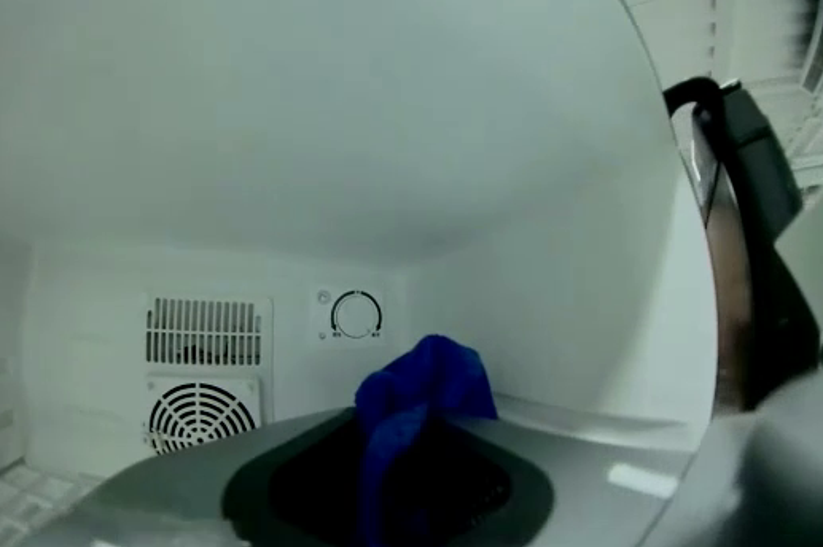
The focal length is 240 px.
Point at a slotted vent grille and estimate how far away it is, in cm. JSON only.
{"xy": [187, 331], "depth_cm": 14.7}
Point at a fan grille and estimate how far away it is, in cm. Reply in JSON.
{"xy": [190, 414], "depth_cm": 13.1}
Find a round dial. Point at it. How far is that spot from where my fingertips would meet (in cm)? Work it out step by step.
Where the fingertips would meet: pixel (395, 397), depth ≈ 11.0 cm
Round dial: pixel (357, 318), depth ≈ 20.2 cm
Ahead = object depth - fingertip depth = 20.2 - 11.0 = 9.2 cm
Right of the fingertips ≈ -2.6 cm
Down from the fingertips ≈ -2.6 cm
Straight-line distance = √(ahead² + right² + down²) = √(9.2² + (-2.6)² + (-2.6)²) = 9.9 cm
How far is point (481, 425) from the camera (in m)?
0.079
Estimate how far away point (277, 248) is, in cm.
17.2
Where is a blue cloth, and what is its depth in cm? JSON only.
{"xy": [438, 380], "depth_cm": 10.6}
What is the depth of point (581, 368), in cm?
9.0
